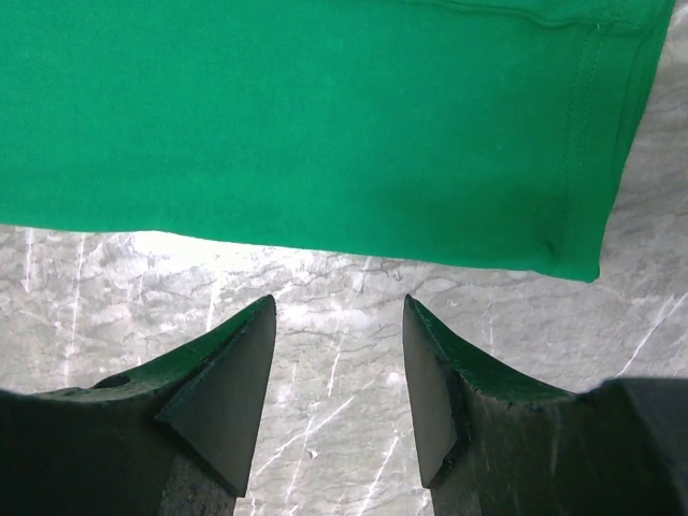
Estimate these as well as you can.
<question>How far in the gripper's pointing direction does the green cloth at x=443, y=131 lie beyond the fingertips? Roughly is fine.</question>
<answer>9 cm</answer>
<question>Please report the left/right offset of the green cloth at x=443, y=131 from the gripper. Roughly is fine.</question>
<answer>5 cm right</answer>
